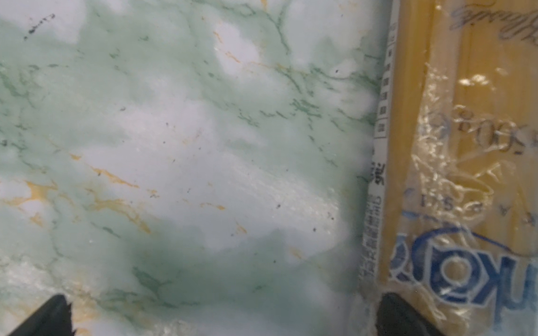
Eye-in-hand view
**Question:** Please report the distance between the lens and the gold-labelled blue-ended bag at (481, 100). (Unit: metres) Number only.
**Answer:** 0.116

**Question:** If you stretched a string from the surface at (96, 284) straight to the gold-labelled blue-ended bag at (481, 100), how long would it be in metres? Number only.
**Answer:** 0.152

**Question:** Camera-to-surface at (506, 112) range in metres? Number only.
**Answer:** 0.115

